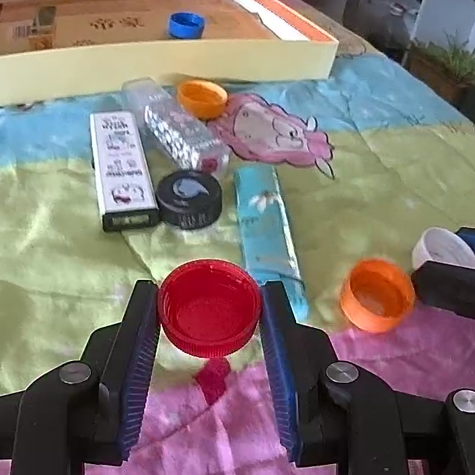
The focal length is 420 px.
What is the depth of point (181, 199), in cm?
18.0
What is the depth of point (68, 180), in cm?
19.4
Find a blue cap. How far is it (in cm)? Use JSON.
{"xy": [184, 24], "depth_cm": 34.9}
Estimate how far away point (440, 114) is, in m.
0.315
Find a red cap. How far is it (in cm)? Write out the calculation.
Position in the image: (211, 302)
Edges: (210, 259), (210, 358)
Span in pixels = 358 − 259 = 99 px
True span ≈ 3.0 cm
Distance from the camera = focal length × true span ÷ span in pixels = 420 × 3.0 ÷ 99 = 12.7 cm
